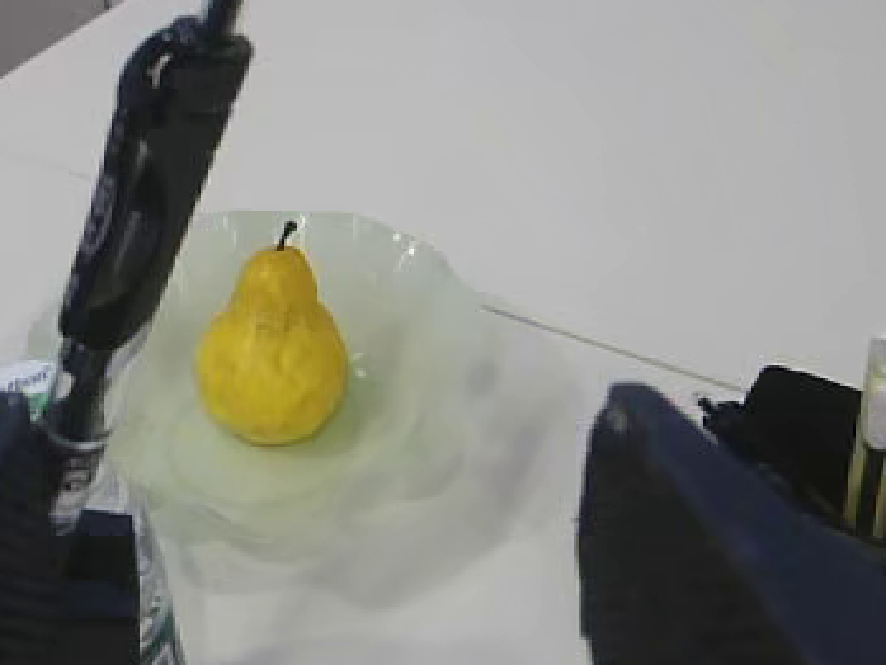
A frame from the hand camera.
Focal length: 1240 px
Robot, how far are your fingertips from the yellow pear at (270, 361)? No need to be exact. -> I estimate 0.45 meters.
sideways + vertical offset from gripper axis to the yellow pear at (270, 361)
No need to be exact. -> Shift 0.01 meters left and 0.24 meters down.
